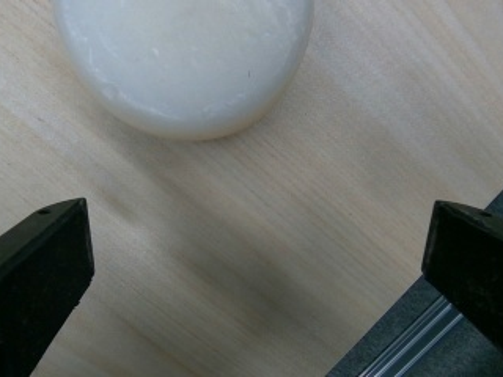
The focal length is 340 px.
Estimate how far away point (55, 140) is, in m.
0.123
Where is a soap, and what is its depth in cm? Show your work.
Position in the image: (187, 63)
Opposite edges: (76, 69), (296, 69)
Span in pixels = 296 - 76 = 220 px
Physical span ~ 5.5 cm
Distance = focal length * physical span / span in pixels = 340 * 5.5 / 220 = 8.5 cm
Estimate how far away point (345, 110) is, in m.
0.126
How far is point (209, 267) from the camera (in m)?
0.137
